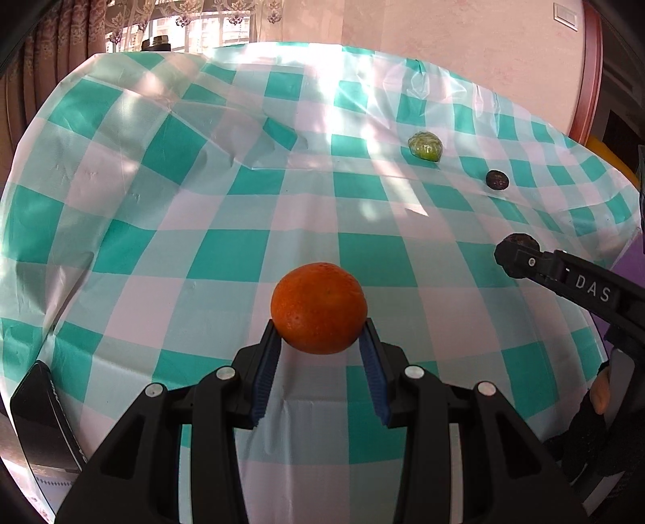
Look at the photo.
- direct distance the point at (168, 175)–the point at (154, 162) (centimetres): 2.2
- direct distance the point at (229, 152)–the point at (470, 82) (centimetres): 45.6
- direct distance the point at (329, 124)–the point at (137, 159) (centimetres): 28.2
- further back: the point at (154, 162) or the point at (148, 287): point at (154, 162)
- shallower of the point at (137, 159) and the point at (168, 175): point at (137, 159)
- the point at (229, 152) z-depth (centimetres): 24.8
